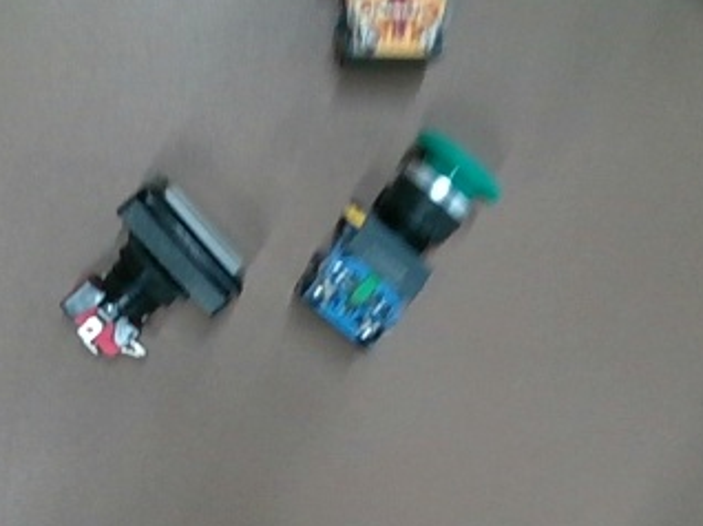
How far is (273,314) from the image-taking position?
336mm

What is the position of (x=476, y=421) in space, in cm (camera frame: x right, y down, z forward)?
(5.2, 6.7, 35.8)

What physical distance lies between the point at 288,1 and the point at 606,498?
0.245 metres

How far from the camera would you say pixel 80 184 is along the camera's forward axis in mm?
317

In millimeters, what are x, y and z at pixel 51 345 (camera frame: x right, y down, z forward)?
(-116, 32, 321)

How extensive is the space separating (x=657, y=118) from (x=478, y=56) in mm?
78

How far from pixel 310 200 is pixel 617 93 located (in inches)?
5.04

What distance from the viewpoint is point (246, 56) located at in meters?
0.324

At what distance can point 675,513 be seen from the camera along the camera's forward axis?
381mm

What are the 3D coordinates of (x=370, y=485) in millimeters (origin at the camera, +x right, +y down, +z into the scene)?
(8, 93, 352)

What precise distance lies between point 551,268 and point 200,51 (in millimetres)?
162

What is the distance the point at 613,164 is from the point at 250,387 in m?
0.170

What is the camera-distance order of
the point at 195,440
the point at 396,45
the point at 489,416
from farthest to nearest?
the point at 489,416
the point at 195,440
the point at 396,45

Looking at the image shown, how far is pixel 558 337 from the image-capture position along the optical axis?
0.361 meters

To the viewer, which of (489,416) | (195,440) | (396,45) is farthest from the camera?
(489,416)

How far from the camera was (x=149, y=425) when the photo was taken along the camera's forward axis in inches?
13.05

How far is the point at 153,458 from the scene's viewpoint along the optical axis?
1.094 feet

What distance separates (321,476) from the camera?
1.140 ft

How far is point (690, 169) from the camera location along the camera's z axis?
36.4cm

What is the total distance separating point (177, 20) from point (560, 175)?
6.26 inches

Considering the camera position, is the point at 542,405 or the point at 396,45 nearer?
the point at 396,45
